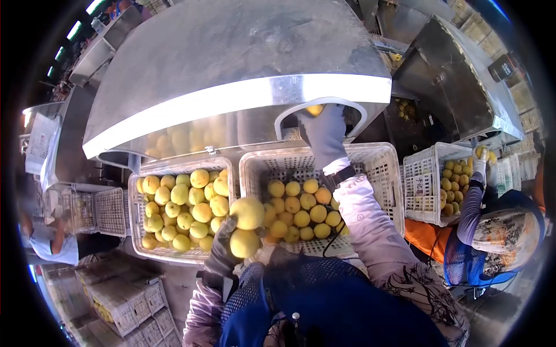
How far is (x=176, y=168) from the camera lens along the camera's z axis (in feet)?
1.810

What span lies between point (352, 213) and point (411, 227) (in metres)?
0.578

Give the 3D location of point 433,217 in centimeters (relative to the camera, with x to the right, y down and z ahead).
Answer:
(60.1, 16.2, 52.7)

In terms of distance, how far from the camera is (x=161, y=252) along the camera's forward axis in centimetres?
55.6

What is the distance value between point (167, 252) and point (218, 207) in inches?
13.09

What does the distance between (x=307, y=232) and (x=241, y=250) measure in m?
0.427

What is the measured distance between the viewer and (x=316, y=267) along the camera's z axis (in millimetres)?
285

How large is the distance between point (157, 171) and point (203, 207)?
0.818 ft

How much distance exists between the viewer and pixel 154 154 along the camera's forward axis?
0.589 m

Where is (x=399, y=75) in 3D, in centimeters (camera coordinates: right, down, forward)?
(70.1, -63.6, 79.3)

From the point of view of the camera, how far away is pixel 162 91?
0.837 ft

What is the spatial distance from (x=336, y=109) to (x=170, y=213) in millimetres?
655

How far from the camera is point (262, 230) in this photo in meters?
0.373

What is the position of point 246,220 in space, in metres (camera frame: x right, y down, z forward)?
(-0.078, 0.084, 0.341)

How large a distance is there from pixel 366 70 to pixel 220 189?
543 millimetres

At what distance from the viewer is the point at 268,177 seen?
2.681 ft

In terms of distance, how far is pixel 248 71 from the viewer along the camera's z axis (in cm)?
25.2

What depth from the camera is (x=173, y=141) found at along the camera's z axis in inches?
23.26
